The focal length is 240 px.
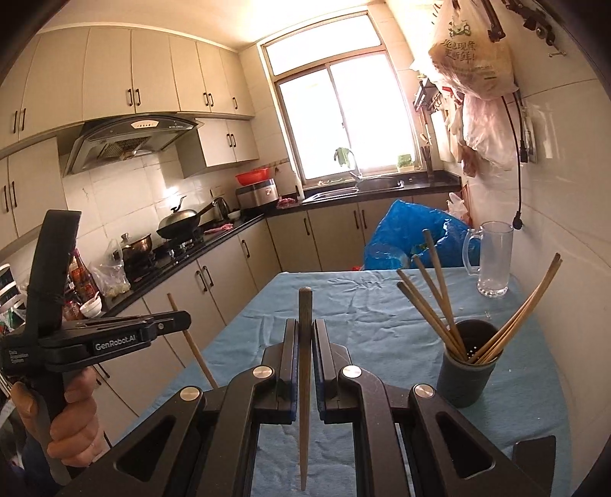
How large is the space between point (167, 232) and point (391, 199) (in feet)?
4.695

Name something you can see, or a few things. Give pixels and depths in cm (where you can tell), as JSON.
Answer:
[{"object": "glass mug", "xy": [493, 260]}, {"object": "dark holder", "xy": [466, 367], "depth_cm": 19.3}]

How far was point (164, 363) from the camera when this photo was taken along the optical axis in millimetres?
935

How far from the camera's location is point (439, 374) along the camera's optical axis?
262 millimetres

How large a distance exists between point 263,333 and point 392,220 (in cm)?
60.0

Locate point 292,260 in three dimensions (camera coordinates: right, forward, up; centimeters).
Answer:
(-6.9, 189.5, 3.3)

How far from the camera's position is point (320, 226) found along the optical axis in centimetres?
166.1

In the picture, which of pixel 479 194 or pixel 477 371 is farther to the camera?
pixel 479 194

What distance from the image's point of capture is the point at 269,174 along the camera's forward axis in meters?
2.158

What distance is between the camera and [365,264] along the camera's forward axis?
2.626 ft

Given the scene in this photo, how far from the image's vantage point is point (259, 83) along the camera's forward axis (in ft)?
5.844

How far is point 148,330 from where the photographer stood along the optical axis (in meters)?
0.134

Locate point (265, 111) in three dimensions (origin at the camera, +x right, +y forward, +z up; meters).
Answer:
(-0.346, 1.905, 1.492)

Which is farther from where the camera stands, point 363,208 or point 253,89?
point 253,89

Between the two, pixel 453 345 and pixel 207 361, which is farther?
pixel 207 361

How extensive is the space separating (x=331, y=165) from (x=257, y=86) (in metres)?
1.124

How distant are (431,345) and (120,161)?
1882 mm

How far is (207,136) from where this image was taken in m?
1.525
